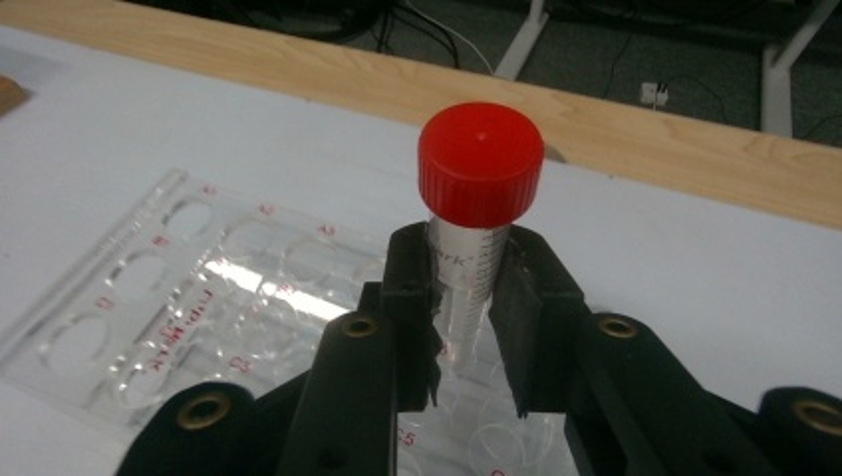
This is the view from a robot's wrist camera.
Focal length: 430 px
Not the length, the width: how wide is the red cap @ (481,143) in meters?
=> My estimate is 0.017 m.
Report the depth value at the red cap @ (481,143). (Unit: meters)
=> Around 0.061 m.
